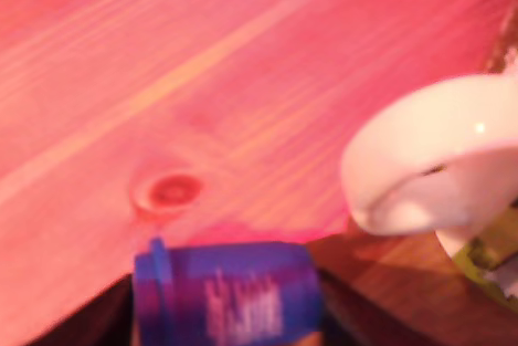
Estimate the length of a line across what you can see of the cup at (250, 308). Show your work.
True span ≈ 4.2 cm
Endpoints: (135, 308), (321, 308)
Span in pixels = 321 − 135 = 186 px
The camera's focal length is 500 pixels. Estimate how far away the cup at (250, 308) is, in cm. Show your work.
Depth = focal length × true span ÷ span in pixels = 500 × 4.2 ÷ 186 = 11.3 cm
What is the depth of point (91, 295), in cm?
14.4
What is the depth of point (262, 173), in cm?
15.8
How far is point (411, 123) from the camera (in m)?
0.088
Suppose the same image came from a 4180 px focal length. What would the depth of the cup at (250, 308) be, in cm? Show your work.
Depth = focal length × true span ÷ span in pixels = 4180 × 4.2 ÷ 186 = 94.4 cm
